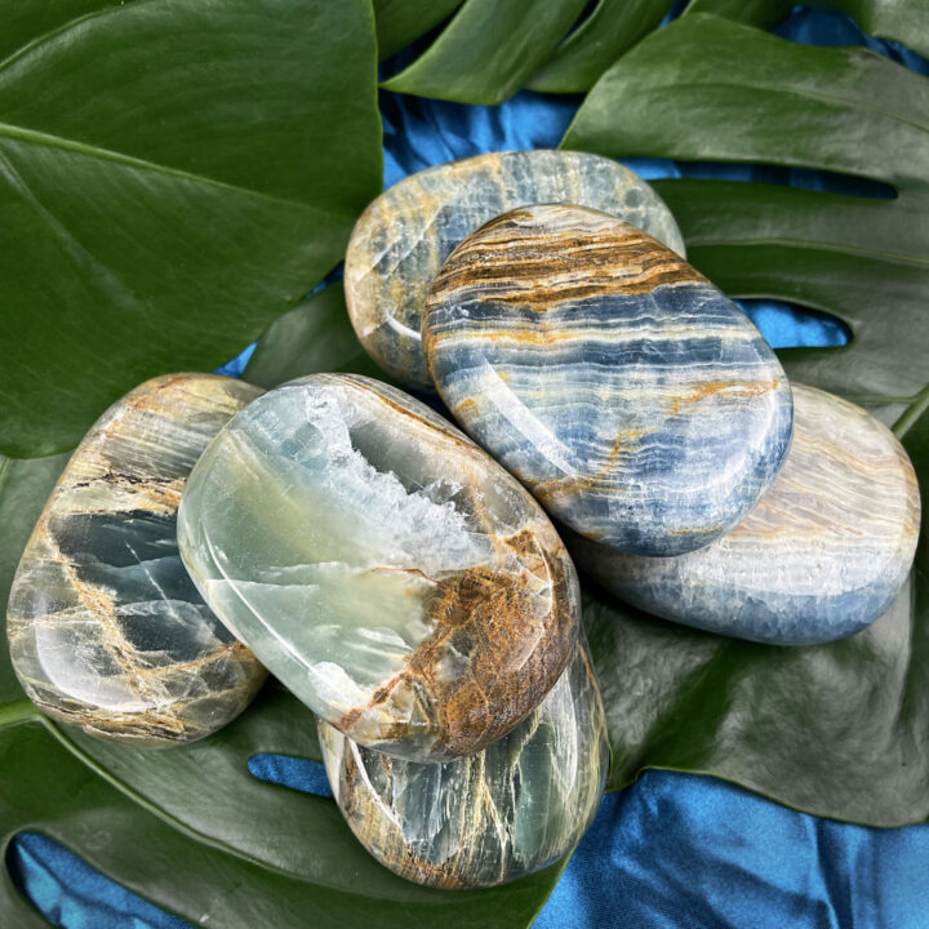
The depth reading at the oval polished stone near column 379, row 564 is 20 cm.
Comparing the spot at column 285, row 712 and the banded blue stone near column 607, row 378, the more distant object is the spot at column 285, row 712.
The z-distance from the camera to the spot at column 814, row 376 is 26 cm.
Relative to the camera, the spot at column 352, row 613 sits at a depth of 20 cm.
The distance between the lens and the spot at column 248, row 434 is 21 cm.
